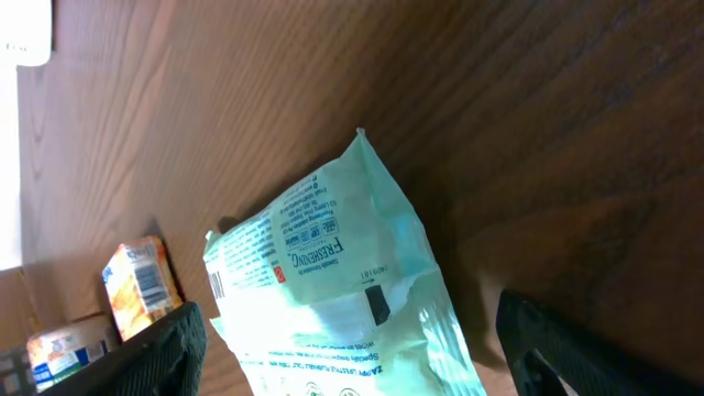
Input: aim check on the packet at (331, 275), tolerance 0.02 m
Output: Yep.
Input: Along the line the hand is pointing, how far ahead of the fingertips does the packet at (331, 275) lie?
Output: 1.2 cm.
